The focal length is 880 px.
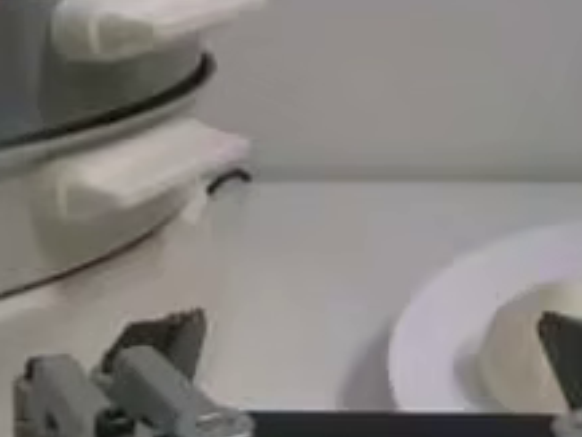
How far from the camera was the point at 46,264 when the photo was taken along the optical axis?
0.309 metres

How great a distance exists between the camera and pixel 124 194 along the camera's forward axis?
11.64 inches

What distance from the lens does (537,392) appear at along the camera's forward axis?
33.7 cm

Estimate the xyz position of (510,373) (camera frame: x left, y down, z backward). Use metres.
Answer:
(-0.087, 0.060, -0.349)

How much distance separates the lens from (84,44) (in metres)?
0.278

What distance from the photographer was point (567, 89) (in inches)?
23.57

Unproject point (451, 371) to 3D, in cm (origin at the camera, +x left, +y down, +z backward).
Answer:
(-6.8, 6.3, -37.5)

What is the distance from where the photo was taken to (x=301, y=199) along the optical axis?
62.4cm

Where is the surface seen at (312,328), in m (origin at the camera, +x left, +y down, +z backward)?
(-0.011, 0.054, -0.452)

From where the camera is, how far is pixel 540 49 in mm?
590

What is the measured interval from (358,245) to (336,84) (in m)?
0.135

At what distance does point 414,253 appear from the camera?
0.530 metres

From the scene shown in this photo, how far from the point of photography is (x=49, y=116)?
0.941 feet
